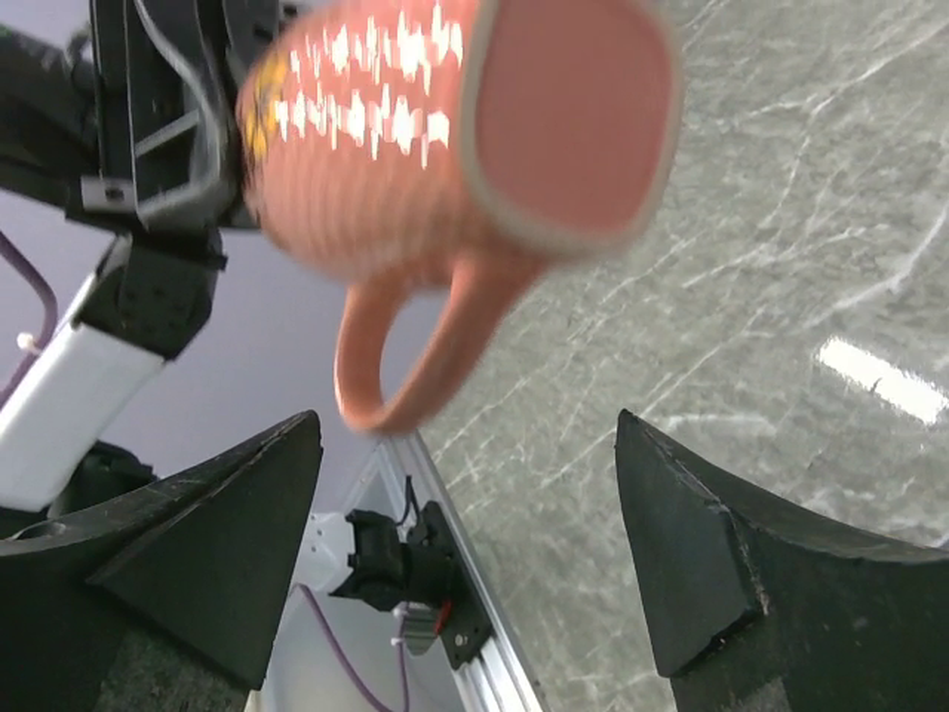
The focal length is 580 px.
Q1. what is distance of the pink mug to the camera
In cm, please. Format: JSON
A1. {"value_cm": 9.2}

Q2. How far must I translate sideways so my jaws align with the pink mug, in cm? Format: JSON Count right as positive.
A2. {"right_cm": 0.3}

